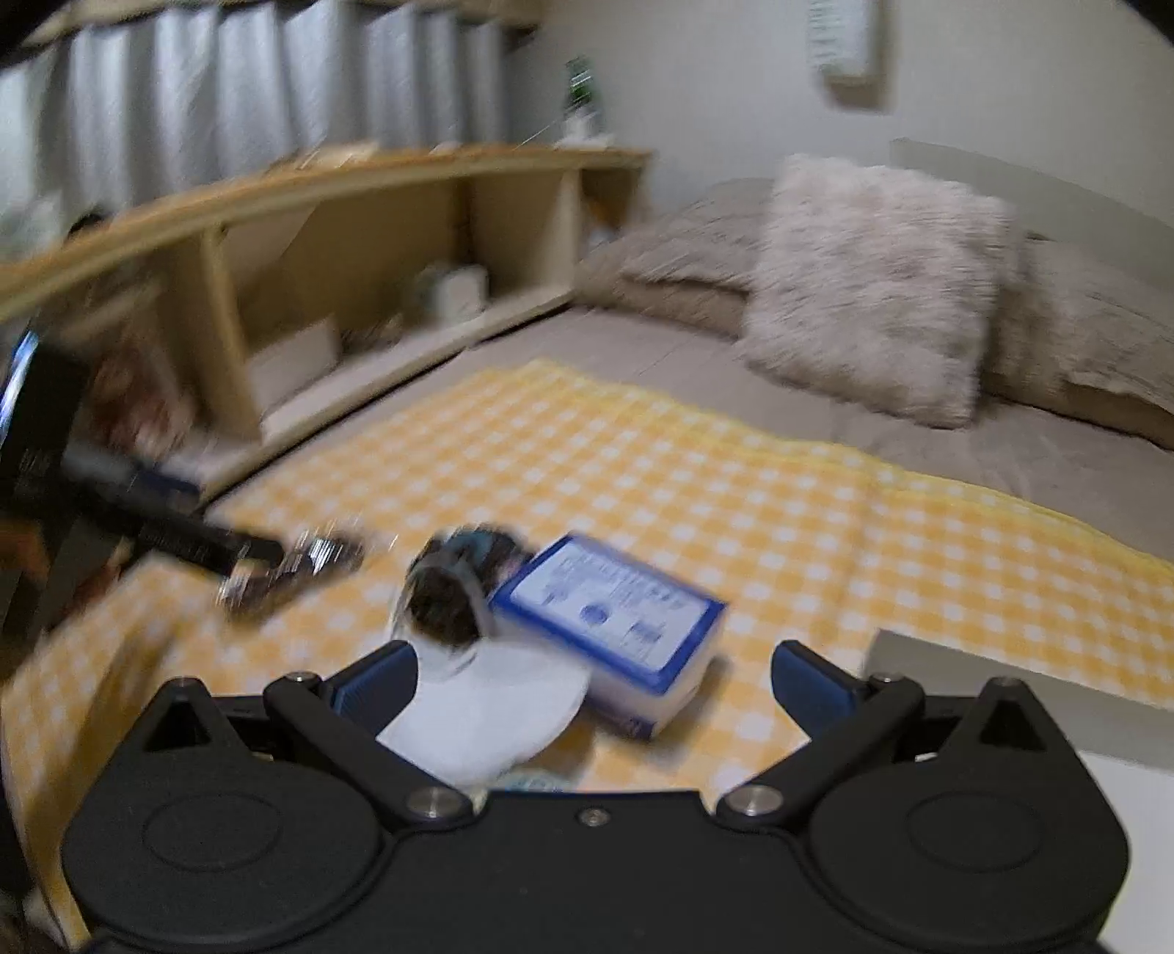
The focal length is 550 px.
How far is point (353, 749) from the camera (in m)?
0.064
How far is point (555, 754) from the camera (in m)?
0.283
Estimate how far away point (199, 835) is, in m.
0.039
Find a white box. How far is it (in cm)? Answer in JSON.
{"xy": [642, 627], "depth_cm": 29.6}
